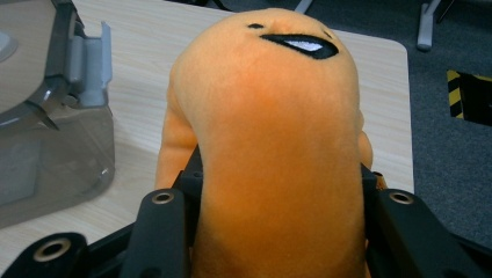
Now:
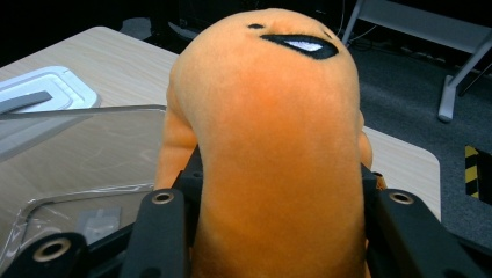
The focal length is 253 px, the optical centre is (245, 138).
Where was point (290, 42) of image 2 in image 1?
moved
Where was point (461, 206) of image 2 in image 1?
[447, 129]
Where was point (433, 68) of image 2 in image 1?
[408, 0]
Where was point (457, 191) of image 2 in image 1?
[442, 115]
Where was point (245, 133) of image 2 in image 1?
moved
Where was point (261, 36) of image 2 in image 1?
moved
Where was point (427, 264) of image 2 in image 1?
on the gripper
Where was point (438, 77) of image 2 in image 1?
[414, 7]
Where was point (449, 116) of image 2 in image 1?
[429, 44]
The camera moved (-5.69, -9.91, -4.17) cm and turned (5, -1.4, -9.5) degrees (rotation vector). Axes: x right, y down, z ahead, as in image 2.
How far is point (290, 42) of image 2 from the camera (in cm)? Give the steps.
Match in image 1: it moved, so can't triangulate
Estimated depth ≈ 6.9 cm
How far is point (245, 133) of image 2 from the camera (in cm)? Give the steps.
Match in image 1: it moved, so can't triangulate
Estimated depth ≈ 6.4 cm
